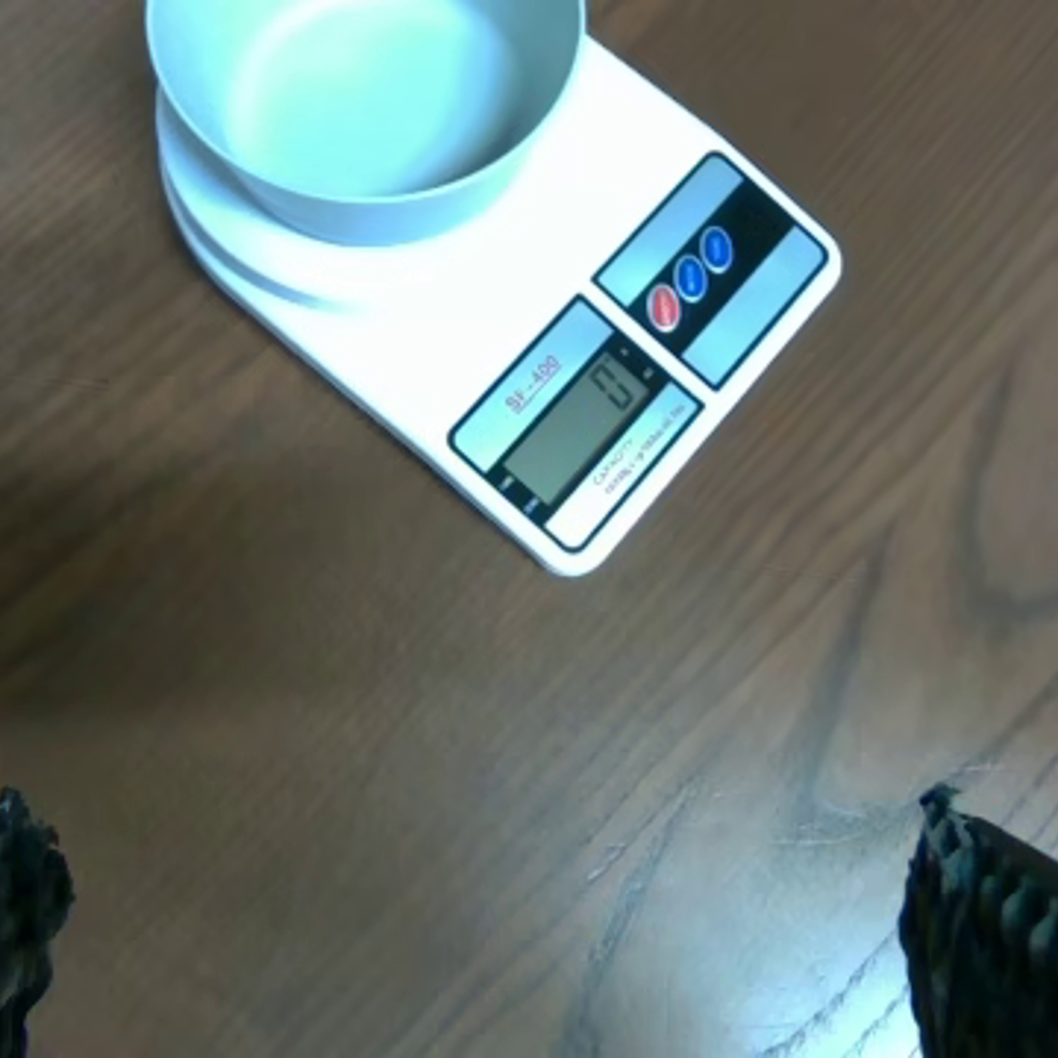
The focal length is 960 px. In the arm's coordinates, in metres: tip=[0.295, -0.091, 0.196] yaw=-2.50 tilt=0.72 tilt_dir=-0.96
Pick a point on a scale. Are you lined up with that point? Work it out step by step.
Scale: pixel (548, 339)
Where the gripper would land, going straight down: (464, 814)
Gap right in the image ≈ 0.024 m
Gap up in the image ≈ 0.148 m
Image right, in the arm's axes = (cos(yaw), sin(yaw)) = (cos(-2.50), sin(-2.50)) = (-0.801, -0.598)
Image up, in the arm's axes = (-sin(yaw), cos(yaw)) = (0.598, -0.801)
Move = gap right * image right + gap up * image up = 0.024 * (-0.801, -0.598) + 0.148 * (0.598, -0.801) = (0.069, -0.133) m
Target = tip + move = (0.295, -0.091) + (0.069, -0.133) = (0.364, -0.224) m
Length of the move = sqrt(0.069^2 + (-0.133)^2) = 0.150 m
Lined up (within 0.02 m)? 0.150 >= 0.02, so no
